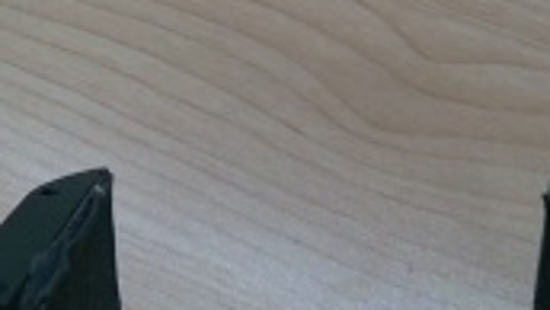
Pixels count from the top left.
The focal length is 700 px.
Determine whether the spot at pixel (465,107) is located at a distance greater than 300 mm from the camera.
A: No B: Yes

A

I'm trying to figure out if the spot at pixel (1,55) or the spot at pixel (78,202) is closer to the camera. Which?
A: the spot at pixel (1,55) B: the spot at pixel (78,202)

B

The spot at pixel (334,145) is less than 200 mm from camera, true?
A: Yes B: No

A

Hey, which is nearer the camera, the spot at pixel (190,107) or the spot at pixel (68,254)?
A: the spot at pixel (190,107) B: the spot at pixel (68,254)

B

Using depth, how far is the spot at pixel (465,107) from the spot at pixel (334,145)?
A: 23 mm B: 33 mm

B

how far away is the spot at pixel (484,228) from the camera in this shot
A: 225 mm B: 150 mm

B

